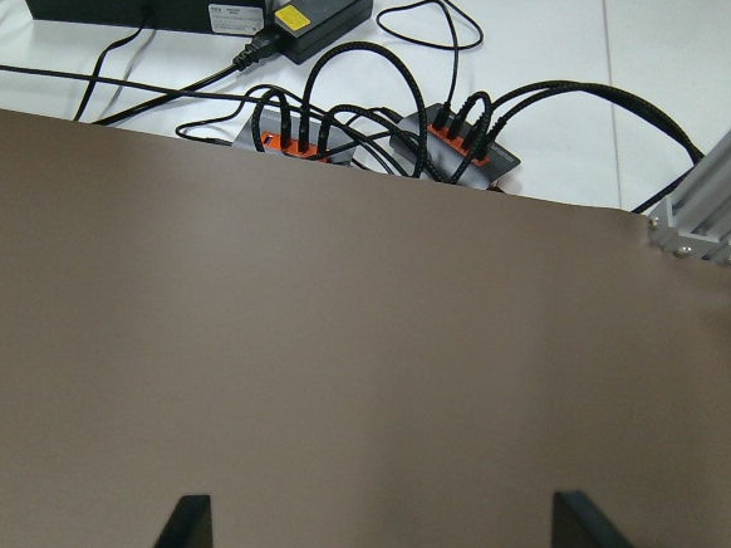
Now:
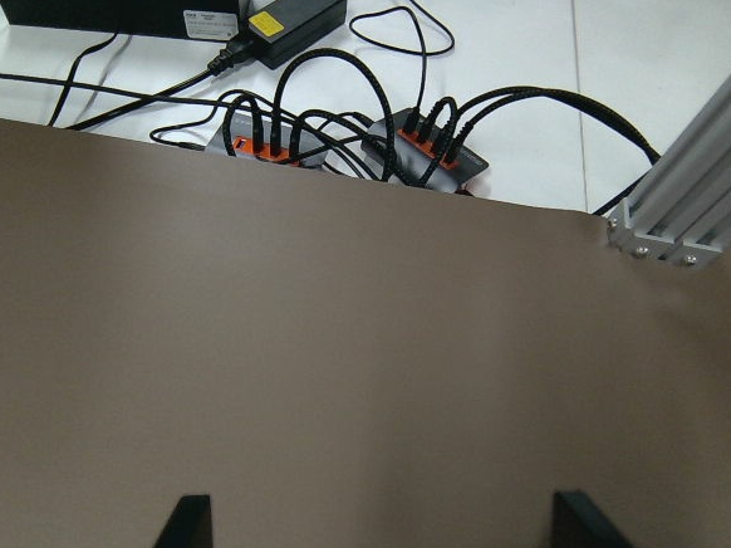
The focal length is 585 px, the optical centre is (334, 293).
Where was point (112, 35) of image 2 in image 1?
[136, 30]
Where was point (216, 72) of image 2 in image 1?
[242, 67]
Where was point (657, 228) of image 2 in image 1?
[702, 227]
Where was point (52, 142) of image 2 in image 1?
[76, 137]
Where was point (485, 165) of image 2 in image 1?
[516, 161]
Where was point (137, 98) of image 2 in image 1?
[163, 93]
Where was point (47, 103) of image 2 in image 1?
[71, 98]
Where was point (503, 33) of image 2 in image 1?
[532, 27]
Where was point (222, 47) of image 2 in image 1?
[248, 41]
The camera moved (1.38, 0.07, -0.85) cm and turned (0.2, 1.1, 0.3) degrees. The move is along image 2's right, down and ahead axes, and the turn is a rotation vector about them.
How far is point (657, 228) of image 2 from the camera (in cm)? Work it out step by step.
In image 1: (702, 227)
Lens distortion: small
Corrected for the turn = (702, 227) rotated by (-0.2, -1.1, -0.3) degrees = (686, 228)
Parallax in x = 686 - 657 = 29 px
Pixels from centre = 686 - 334 = 352 px
Depth = (focal length * move right - pixels from centre * move ahead) / parallax = (585 * 1.38 - 352 * (-0.85)) / 29 = (807.3 - (-299.2)) / 29 = 1106.5 / 29 = 38.2 cm
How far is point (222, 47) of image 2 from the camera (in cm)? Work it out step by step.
In image 1: (248, 41)
Lens distortion: small
Corrected for the turn = (248, 41) rotated by (-0.2, -1.1, -0.3) degrees = (235, 43)
Parallax in x = 235 - 222 = 13 px
Pixels from centre = 235 - 334 = -99 px
Depth = (focal length * move right - pixels from centre * move ahead) / parallax = (585 * 1.38 - (-99) * (-0.85)) / 13 = (807.3 - 84.15) / 13 = 723.15 / 13 = 55.6 cm
